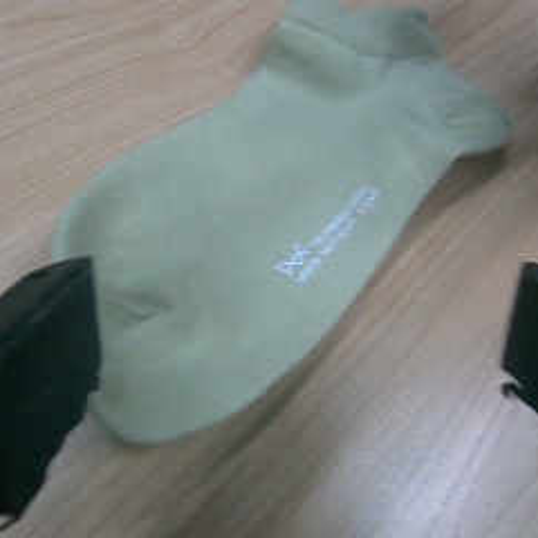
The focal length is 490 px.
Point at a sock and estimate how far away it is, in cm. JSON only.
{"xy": [236, 225], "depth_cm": 15.1}
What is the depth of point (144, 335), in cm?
13.3
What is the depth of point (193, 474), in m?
0.12
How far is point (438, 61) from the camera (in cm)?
20.3
